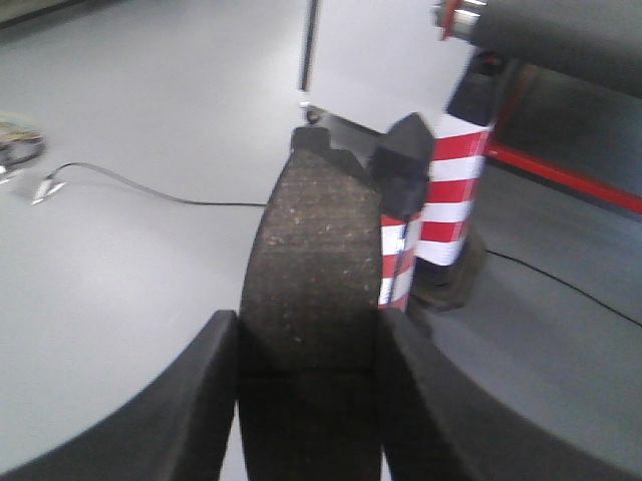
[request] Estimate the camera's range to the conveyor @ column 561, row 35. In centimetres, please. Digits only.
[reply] 91.3
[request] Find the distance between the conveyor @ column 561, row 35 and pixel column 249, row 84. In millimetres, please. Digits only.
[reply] 1462
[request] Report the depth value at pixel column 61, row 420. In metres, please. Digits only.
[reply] 1.077
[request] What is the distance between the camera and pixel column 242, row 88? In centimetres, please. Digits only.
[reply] 213.4
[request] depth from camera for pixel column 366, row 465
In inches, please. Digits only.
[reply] 4.9
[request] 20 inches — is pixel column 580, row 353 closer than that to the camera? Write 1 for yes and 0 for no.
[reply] 0
